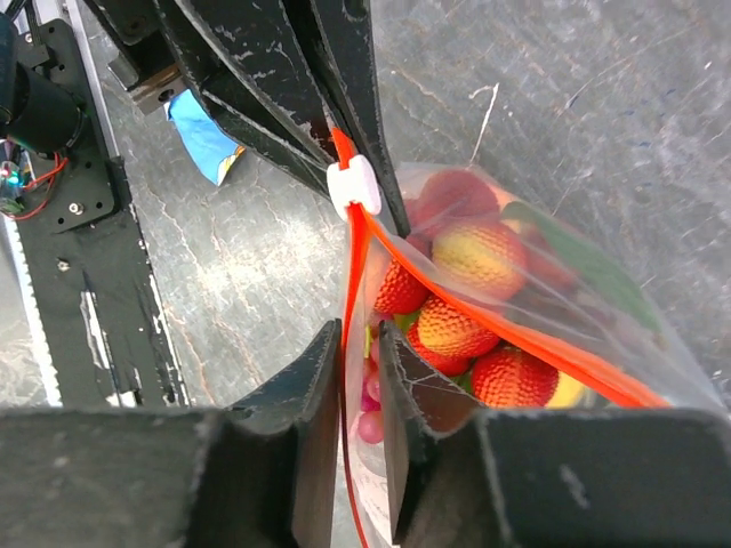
* **the point at (278, 316) or the point at (323, 70) nearer camera:** the point at (323, 70)
* **distance the point at (340, 110) to the point at (323, 70):** 1.3 cm
* **the point at (655, 158) distance from viewpoint:** 33.9 cm
* **the point at (96, 82)-the point at (340, 110) closer to camera:** the point at (340, 110)
